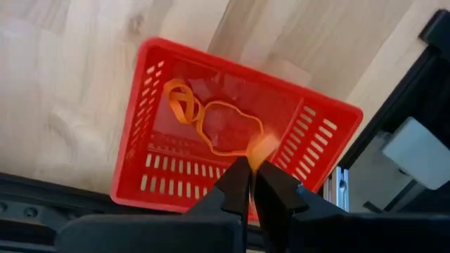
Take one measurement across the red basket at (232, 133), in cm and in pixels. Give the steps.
Physical span ~ 15.1 cm
Edge pixels: (125, 118), (336, 159)
Span in the image = sqrt((336 - 125)**2 + (159 - 118)**2) = 215 px
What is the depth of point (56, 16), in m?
0.149
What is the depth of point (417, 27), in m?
0.199
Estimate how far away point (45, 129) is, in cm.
18.1
